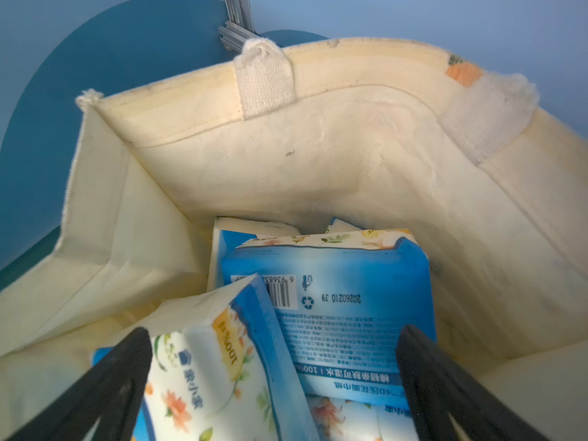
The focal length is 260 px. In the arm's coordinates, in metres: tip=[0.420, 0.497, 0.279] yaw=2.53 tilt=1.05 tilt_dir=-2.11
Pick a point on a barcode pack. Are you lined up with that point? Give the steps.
Barcode pack: pixel (330, 298)
Spot straight below the gripper: (281, 360)
Error right in the picture ≈ 0.031 m
Error up in the picture ≈ 0.029 m
Picture right, in the arm's axes = (cos(yaw), sin(yaw)) = (cos(2.53), sin(2.53)) = (-0.819, 0.574)
Picture up, in the arm's axes = (-sin(yaw), cos(yaw)) = (-0.574, -0.819)
Move = error right · picture right + error up · picture up = 0.031 · (-0.819, 0.574) + 0.029 · (-0.574, -0.819) = (-0.042, -0.006) m
New position = tip + move = (0.420, 0.497) + (-0.042, -0.006) = (0.378, 0.491) m
Distance to move = √((-0.042)² + (-0.006)²) = 0.042 m
Lined up (within 0.02 m)? 0.042 ≥ 0.02, so no
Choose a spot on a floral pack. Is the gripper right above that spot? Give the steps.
Floral pack: pixel (210, 378)
Spot straight below the gripper: (281, 360)
Error right in the picture ≈ -0.028 m
Error up in the picture ≈ -0.009 m
Picture right, in the arm's axes = (cos(yaw), sin(yaw)) = (cos(2.53), sin(2.53)) = (-0.819, 0.574)
Picture up, in the arm's axes = (-sin(yaw), cos(yaw)) = (-0.574, -0.819)
Move = error right · picture right + error up · picture up = -0.028 · (-0.819, 0.574) + (-0.009) · (-0.574, -0.819) = (0.028, -0.009) m
New position = tip + move = (0.420, 0.497) + (0.028, -0.009) = (0.448, 0.488) m
Distance to move = √(0.028² + (-0.009)²) = 0.029 m
Lined up (within 0.02 m)? 0.029 ≥ 0.02, so no
